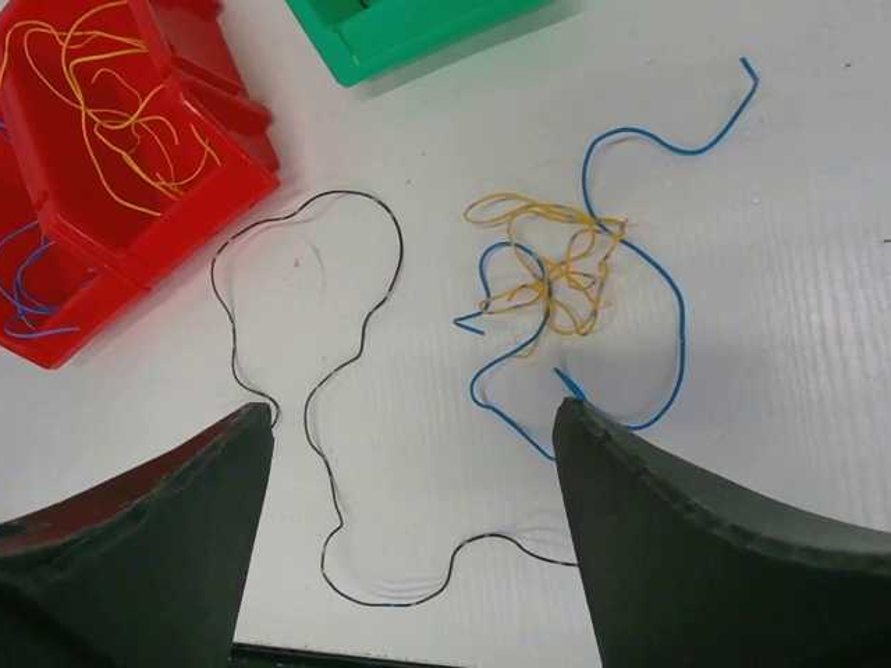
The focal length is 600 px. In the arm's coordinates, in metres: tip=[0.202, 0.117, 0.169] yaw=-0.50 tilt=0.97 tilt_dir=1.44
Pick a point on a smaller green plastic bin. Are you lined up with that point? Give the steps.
Smaller green plastic bin: at (373, 35)
Spot straight below the gripper: (569, 375)
Offset right in the picture ~ -0.082 m
Offset up in the picture ~ 0.163 m
Picture right, in the arm's axes = (cos(yaw), sin(yaw)) = (cos(-0.50), sin(-0.50)) = (0.878, -0.479)
Picture up, in the arm's axes = (-sin(yaw), cos(yaw)) = (0.479, 0.878)
Move = offset right * picture right + offset up * picture up = -0.082 * (0.878, -0.479) + 0.163 * (0.479, 0.878) = (0.006, 0.182) m
Target = tip + move = (0.202, 0.117) + (0.006, 0.182) = (0.208, 0.299) m
Length of the move = sqrt(0.006**2 + 0.182**2) = 0.182 m
Lined up (within 0.02 m)? 0.182 >= 0.02, so no
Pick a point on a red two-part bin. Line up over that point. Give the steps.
Red two-part bin: at (49, 205)
Spot straight below the gripper: (569, 375)
Offset right in the picture ~ -0.276 m
Offset up in the picture ~ 0.094 m
Picture right, in the arm's axes = (cos(yaw), sin(yaw)) = (cos(-0.50), sin(-0.50)) = (0.878, -0.479)
Picture up, in the arm's axes = (-sin(yaw), cos(yaw)) = (0.479, 0.878)
Move = offset right * picture right + offset up * picture up = -0.276 * (0.878, -0.479) + 0.094 * (0.479, 0.878) = (-0.197, 0.215) m
Target = tip + move = (0.202, 0.117) + (-0.197, 0.215) = (0.005, 0.332) m
Length of the move = sqrt((-0.197)**2 + 0.215**2) = 0.292 m
Lined up before the move (within 0.02 m)? 0.292 >= 0.02, so no
